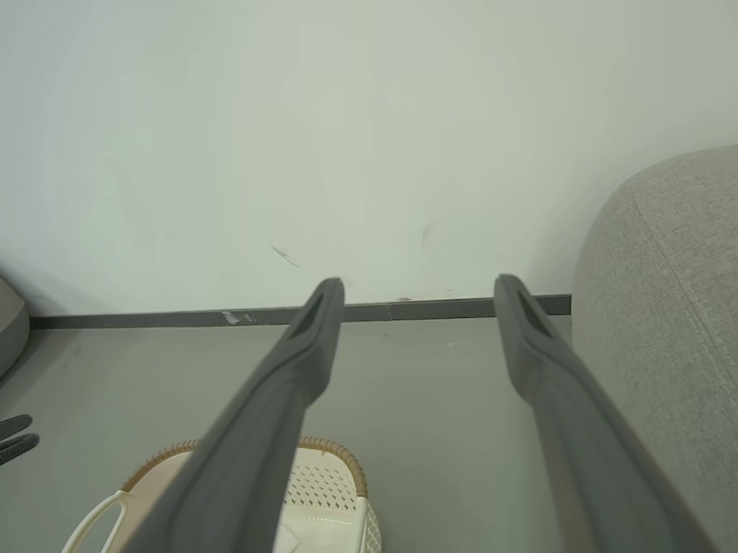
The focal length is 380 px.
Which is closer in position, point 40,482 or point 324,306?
point 324,306

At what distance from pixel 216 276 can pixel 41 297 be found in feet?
1.800

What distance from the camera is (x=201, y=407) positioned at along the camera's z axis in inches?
27.59

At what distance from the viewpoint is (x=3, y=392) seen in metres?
0.890

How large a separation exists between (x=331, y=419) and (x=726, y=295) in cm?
53.0

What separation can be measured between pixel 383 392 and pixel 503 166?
38.6 centimetres

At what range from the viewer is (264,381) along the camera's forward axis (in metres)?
0.080

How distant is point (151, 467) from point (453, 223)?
1.610ft

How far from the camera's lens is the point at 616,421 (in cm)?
6.4

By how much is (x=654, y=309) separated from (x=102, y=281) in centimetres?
98.1

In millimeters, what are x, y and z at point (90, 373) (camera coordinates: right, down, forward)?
(-605, 212, 857)

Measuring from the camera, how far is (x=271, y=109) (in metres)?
0.493

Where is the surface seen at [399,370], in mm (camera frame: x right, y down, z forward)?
(53, 157, 634)

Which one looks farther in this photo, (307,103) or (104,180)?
(104,180)

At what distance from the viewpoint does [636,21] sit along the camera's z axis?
33.2 centimetres

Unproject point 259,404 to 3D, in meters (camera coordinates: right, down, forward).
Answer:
(-0.021, 0.025, 0.075)

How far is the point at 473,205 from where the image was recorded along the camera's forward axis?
51.7 cm

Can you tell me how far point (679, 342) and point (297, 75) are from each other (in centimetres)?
46.2

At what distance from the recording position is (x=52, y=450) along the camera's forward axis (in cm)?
71.3

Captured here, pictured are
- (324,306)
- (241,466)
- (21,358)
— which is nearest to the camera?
(241,466)

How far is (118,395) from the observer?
30.82 inches

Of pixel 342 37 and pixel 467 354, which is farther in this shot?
pixel 467 354

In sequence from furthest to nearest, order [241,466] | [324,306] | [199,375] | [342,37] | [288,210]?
[199,375] > [288,210] > [342,37] > [324,306] > [241,466]
